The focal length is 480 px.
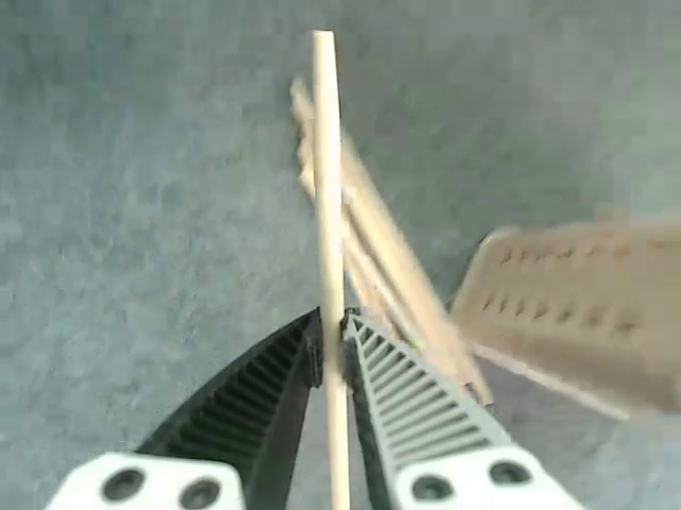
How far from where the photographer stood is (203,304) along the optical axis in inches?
10.02

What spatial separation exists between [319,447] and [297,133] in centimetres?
17.3

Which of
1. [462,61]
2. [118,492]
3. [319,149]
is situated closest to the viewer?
[118,492]

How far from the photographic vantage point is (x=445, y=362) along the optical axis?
275 mm

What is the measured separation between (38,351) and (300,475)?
0.485 feet

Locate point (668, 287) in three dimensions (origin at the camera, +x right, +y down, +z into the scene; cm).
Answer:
(9.8, 1.0, 14.3)

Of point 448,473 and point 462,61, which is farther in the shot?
point 462,61

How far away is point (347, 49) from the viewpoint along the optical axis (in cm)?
26.9

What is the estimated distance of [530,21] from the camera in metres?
0.288

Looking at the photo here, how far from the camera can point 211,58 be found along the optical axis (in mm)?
258

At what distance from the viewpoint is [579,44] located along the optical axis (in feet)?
0.962

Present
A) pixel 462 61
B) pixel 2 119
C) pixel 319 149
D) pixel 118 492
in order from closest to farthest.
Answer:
pixel 118 492 < pixel 319 149 < pixel 2 119 < pixel 462 61

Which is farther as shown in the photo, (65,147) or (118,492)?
(65,147)

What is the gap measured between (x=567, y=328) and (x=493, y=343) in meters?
0.066

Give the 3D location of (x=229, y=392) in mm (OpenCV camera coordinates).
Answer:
(-23, 28, 99)

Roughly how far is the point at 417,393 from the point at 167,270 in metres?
0.188

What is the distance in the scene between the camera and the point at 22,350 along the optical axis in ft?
0.781

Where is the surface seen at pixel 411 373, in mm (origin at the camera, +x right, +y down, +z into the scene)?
(15, 26, 103)

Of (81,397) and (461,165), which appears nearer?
(81,397)

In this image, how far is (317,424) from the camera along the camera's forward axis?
0.861 ft

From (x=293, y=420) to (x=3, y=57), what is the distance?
0.810 feet

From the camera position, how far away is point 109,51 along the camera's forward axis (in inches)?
9.79
